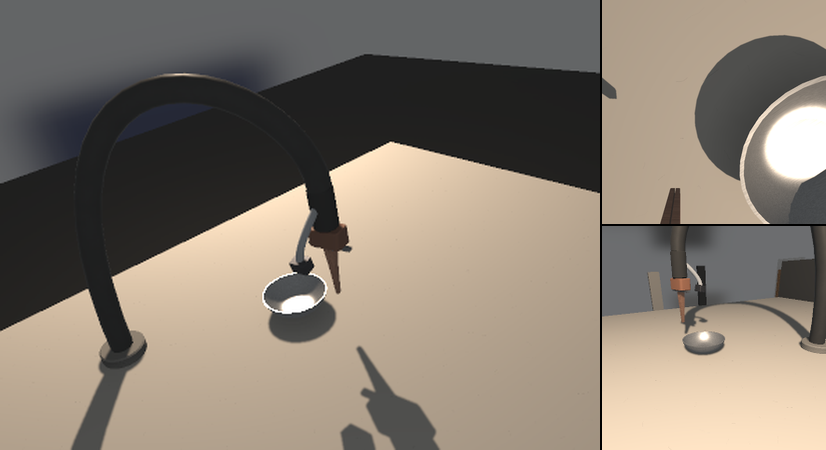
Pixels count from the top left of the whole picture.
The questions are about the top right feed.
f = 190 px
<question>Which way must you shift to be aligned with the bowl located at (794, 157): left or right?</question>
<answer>right</answer>
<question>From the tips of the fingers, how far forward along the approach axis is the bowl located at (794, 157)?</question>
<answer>about 2.5 inches</answer>
